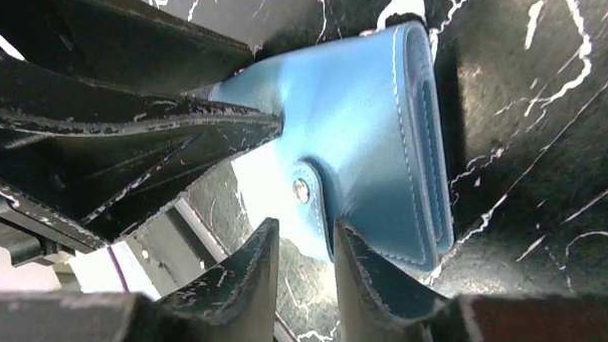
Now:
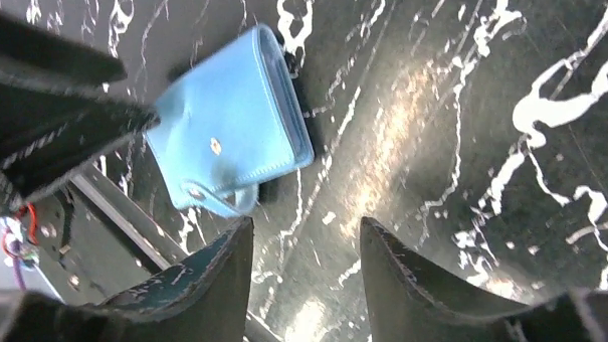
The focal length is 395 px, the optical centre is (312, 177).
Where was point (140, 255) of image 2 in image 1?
[203, 257]
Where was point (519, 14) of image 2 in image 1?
out of view
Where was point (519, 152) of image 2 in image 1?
out of view
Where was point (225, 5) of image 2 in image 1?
[294, 1]
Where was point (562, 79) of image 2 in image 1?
out of view
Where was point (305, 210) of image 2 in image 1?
hidden
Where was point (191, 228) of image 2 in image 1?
hidden
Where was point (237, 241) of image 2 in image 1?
on the gripper
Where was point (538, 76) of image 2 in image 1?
out of view
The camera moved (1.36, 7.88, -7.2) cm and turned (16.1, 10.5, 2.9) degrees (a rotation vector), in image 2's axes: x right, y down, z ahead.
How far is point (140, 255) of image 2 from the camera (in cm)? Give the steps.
Same point in image 1: (203, 257)
Lens distortion: small
Corrected for the turn = (203, 257) rotated by (-16.1, -10.5, -2.9) degrees = (110, 404)
Disparity in y = 404 - 255 = 149 px
Pixels from centre = 404 - 177 = 227 px
Depth = (focal length * move down - pixels from centre * move ahead) / disparity = (395 * 7.88 - 227 * (-7.2)) / 149 = (3112.6 - (-1634.4)) / 149 = 4747 / 149 = 31.9 cm
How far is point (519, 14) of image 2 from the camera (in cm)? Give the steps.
Same point in image 1: out of view, so can't triangulate
Depth by eye ≈ 14.8 cm
